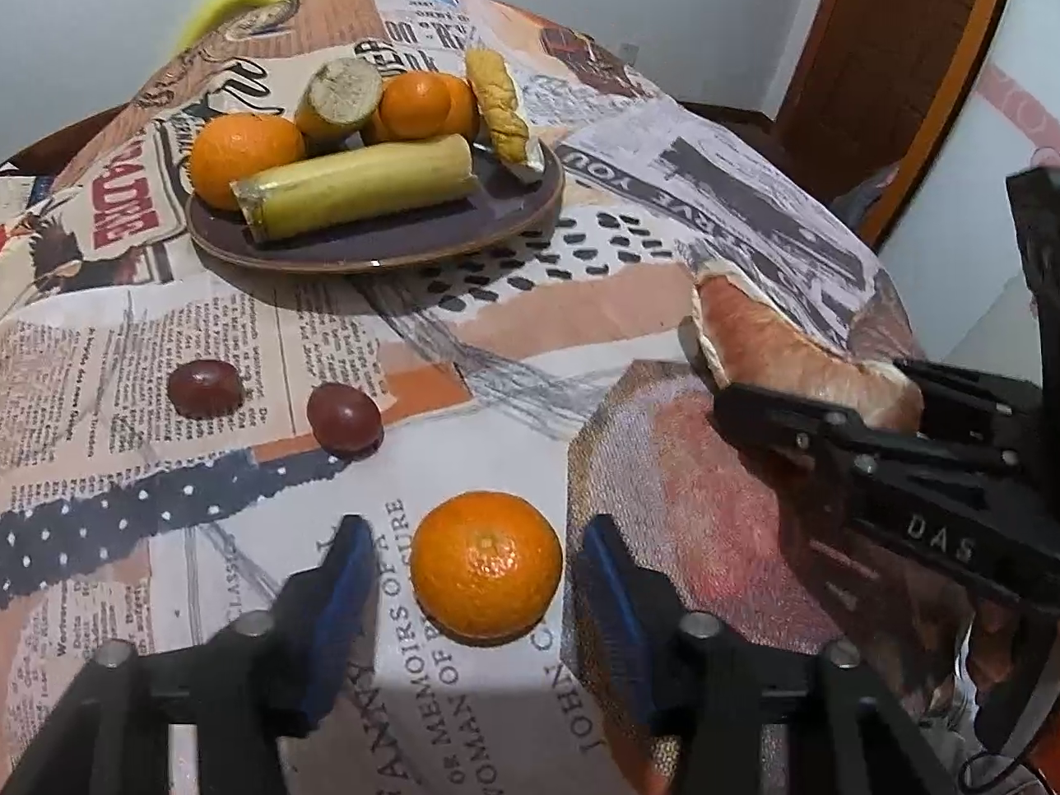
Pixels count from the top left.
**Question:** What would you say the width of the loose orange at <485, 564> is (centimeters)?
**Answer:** 3.6 centimeters

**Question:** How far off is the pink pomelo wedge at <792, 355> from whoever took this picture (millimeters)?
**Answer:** 153 millimeters

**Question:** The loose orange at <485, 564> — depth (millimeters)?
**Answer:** 107 millimeters

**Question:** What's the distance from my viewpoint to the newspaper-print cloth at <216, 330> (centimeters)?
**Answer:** 18.0 centimeters

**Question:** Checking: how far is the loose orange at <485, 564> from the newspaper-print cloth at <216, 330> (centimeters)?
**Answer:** 14.3 centimeters

